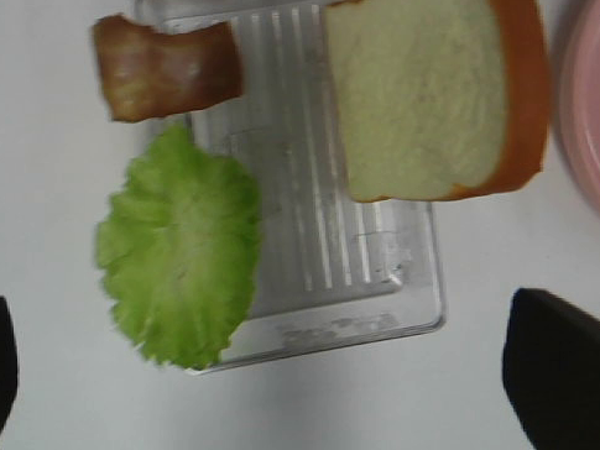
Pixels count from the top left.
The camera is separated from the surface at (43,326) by 13.2 inches.
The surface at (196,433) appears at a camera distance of 13.9 inches.
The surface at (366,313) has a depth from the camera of 14.2 inches.
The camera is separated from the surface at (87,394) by 13.5 inches.
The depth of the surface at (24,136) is 12.7 inches.
